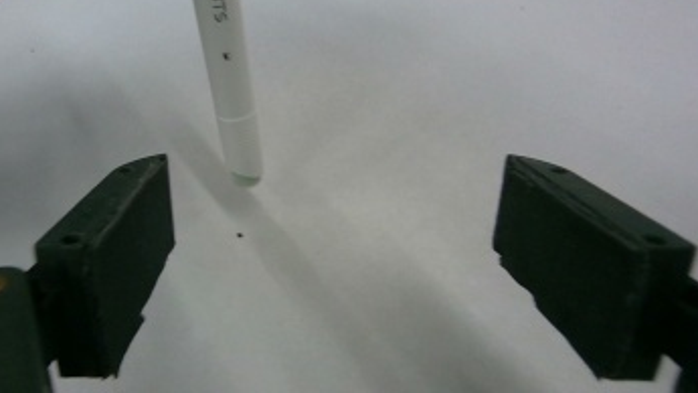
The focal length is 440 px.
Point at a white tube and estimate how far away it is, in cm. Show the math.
Location: (221, 11)
Endpoints: (202, 47), (244, 39)
Apparent span = √((244 − 202)² + (47 − 39)²) = 43 px
Actual span ≈ 1.4 cm
Depth = focal length × actual span ÷ apparent span = 440 × 1.4 ÷ 43 = 14.3 cm
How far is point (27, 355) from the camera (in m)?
0.050
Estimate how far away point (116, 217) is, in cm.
7.3
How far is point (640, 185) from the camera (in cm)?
14.6
